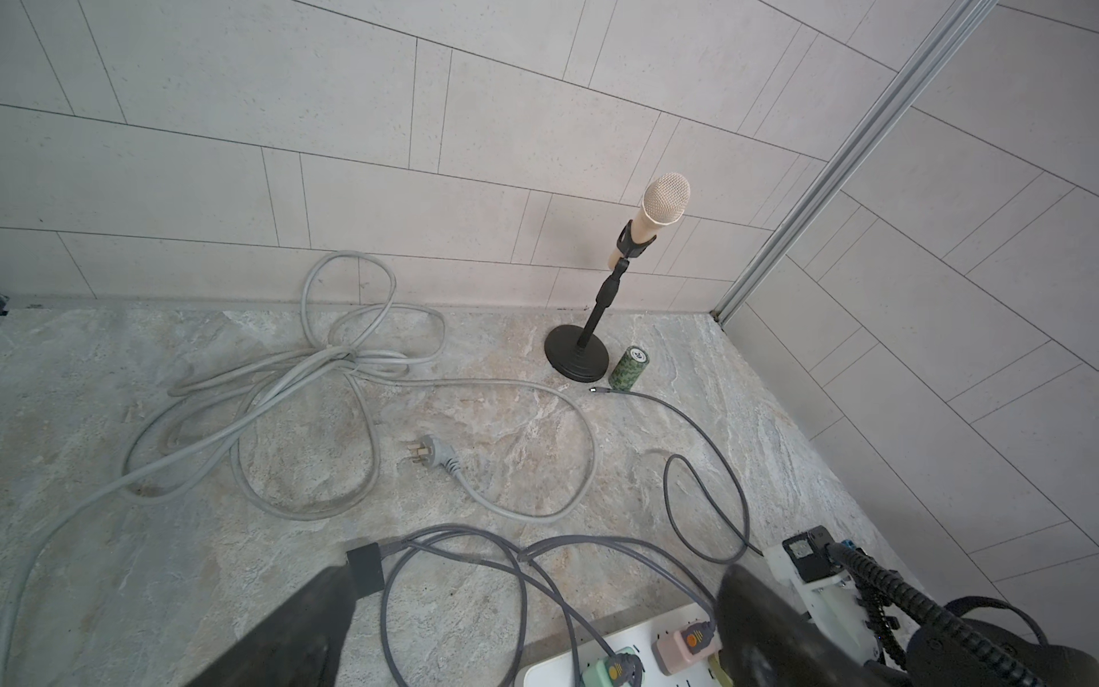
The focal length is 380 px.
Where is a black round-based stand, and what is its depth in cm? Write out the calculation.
Position in the image: (581, 363)
Edges: (547, 335), (606, 372)
Size in the image = sqrt((606 - 547)^2 + (372 - 335)^2) = 70 px
Physical size: about 11.0 cm
Depth = focal length * physical size / size in the image = 380 * 11.0 / 70 = 59.7 cm
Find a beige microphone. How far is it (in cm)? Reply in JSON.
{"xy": [665, 198], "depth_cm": 40.8}
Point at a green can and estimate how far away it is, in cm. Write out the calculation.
Position in the image: (627, 370)
Edges: (615, 389), (641, 349)
Size in the image = sqrt((641 - 615)^2 + (389 - 349)^2) = 48 px
Physical size: about 7.4 cm
Depth = focal length * physical size / size in the image = 380 * 7.4 / 48 = 58.6 cm
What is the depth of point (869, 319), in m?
0.665
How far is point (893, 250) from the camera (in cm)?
63.3
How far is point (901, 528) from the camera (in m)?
0.634
